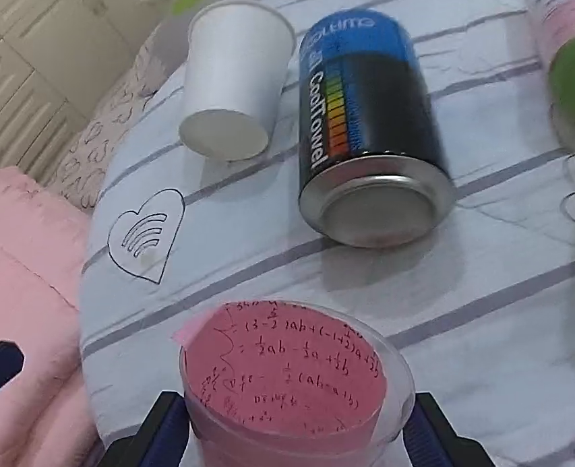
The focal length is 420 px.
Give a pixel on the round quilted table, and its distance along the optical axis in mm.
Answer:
(504,408), 132 mm

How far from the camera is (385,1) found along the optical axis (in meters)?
0.296

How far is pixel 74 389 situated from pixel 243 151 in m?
0.508

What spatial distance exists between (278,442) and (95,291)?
0.204 meters

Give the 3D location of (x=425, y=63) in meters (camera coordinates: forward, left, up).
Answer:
(0.242, -0.087, 0.112)

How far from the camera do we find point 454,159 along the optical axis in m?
0.198

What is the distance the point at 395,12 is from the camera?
28.3 centimetres

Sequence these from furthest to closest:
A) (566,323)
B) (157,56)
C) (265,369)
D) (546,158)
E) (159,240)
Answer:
1. (157,56)
2. (159,240)
3. (546,158)
4. (566,323)
5. (265,369)

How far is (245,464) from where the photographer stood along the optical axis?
3.61 inches

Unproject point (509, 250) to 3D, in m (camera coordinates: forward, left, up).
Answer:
(0.164, -0.097, -0.005)

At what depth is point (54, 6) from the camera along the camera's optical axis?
138.5 cm

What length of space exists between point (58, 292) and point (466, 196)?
626mm

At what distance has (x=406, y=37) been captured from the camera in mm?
198

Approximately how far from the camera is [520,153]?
186 mm

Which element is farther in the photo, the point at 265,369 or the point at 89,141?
the point at 89,141

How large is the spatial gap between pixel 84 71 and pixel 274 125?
5.854 ft

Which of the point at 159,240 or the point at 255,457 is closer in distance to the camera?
the point at 255,457

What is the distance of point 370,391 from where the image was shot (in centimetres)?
9.9
